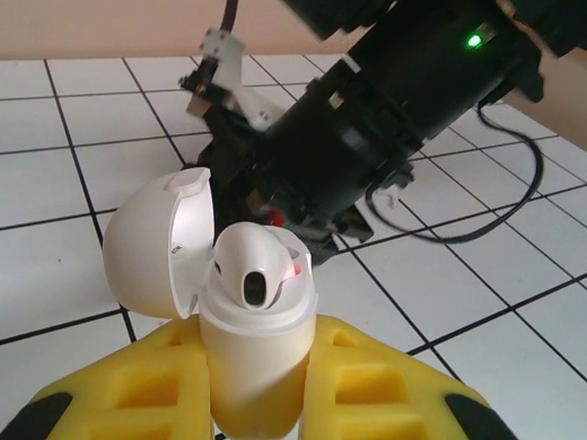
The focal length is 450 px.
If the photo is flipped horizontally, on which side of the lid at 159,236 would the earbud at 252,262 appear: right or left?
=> Left
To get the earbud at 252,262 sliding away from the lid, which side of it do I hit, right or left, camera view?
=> Left
